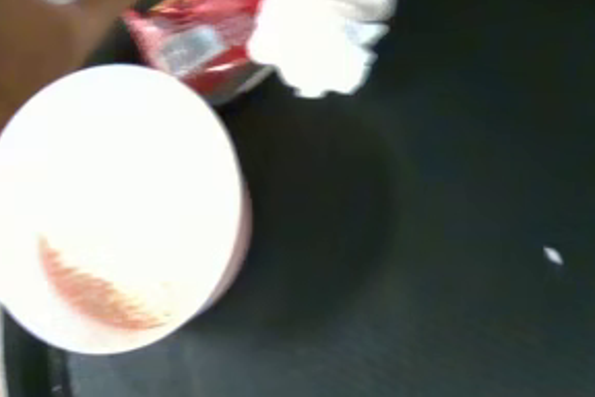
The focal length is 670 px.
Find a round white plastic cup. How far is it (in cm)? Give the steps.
Pixel: (116, 131)
Endpoints: (48, 88), (171, 334)
Size in the image = sqrt((171 - 48)^2 + (334 - 88)^2) = 275 px
Physical size: about 12.1 cm
Distance = focal length * physical size / size in the image = 670 * 12.1 / 275 = 29.5 cm
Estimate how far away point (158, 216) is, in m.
0.303
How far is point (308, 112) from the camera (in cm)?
30.8
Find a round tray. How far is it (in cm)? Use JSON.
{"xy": [548, 327], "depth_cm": 27.5}
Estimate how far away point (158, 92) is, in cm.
27.7
